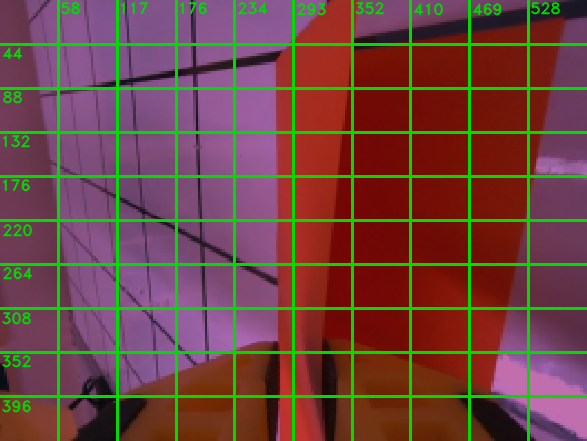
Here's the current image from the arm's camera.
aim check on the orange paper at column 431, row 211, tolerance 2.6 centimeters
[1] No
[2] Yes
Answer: [1] No
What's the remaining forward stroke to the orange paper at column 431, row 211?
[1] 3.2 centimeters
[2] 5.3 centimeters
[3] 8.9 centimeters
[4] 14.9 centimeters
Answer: [1] 3.2 centimeters
